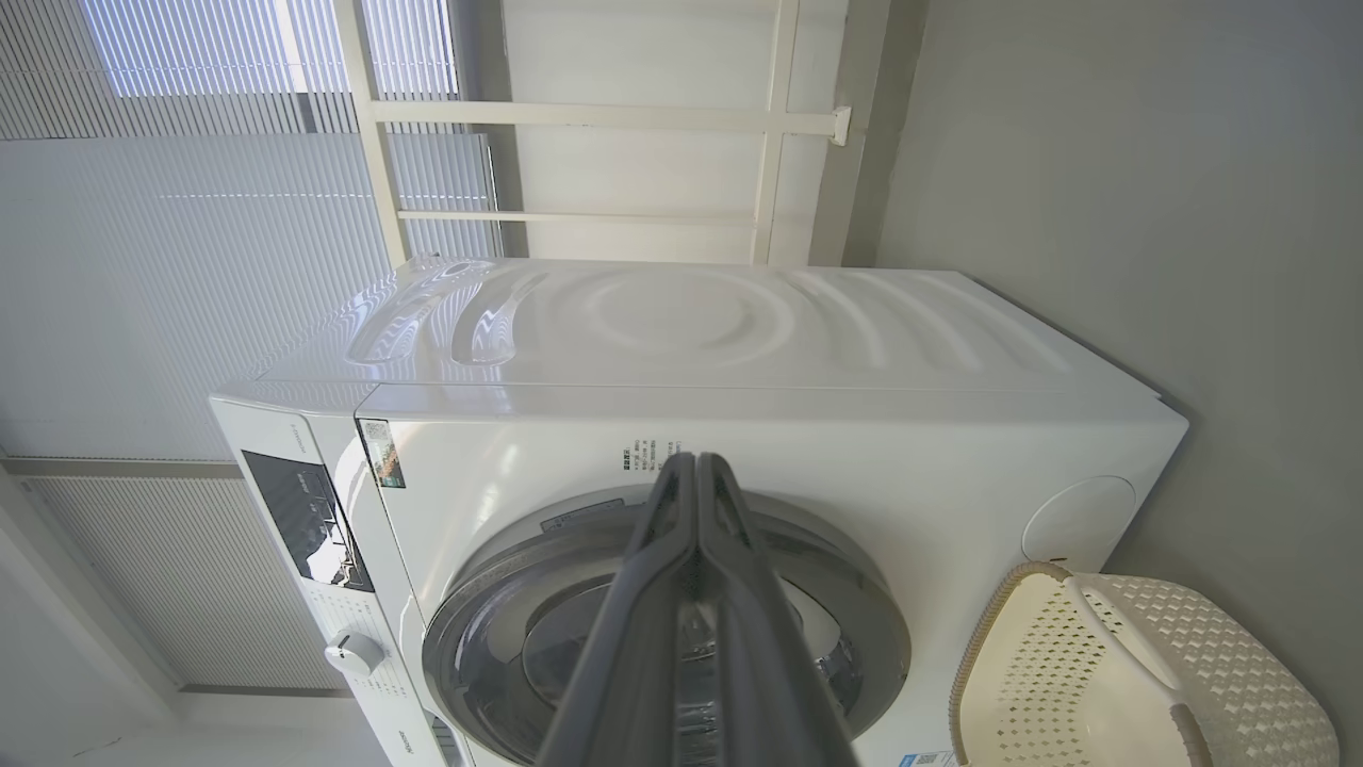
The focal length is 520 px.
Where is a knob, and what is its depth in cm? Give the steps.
Pixel: (356, 653)
Endpoints: (336, 635), (372, 671)
Size in pixels = sqrt((372 - 336)**2 + (671 - 635)**2) = 51 px
True size ~ 4.3 cm
Depth = focal length * true size / size in pixels = 520 * 4.3 / 51 = 43.8 cm
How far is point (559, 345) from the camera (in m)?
0.431
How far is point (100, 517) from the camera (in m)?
1.153
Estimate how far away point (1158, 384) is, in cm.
45.7
